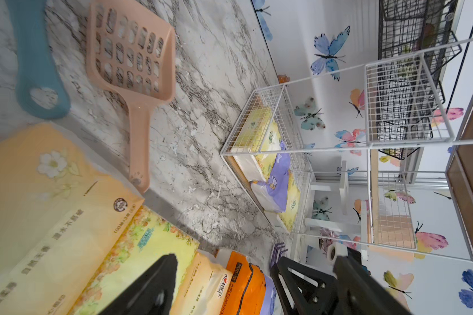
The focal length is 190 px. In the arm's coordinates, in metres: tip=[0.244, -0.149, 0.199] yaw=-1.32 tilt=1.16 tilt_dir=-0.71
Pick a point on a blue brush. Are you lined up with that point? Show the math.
Blue brush: pixel (29, 79)
Spot straight below the gripper: (112, 229)
Gap right in the picture ≈ -0.042 m
Gap up in the picture ≈ 0.114 m
Picture right, in the arm's axes = (cos(yaw), sin(yaw)) = (cos(-1.32), sin(-1.32)) = (0.248, -0.969)
Picture up, in the arm's axes = (-sin(yaw), cos(yaw)) = (0.969, 0.248)
Move = gap right · picture right + gap up · picture up = -0.042 · (0.248, -0.969) + 0.114 · (0.969, 0.248) = (0.100, 0.069) m
Goal = tip + move = (0.244, -0.149) + (0.100, 0.069) = (0.344, -0.080) m
Distance to move = √(0.100² + 0.069²) = 0.121 m
Lined up (within 0.02 m)? 0.121 ≥ 0.02, so no
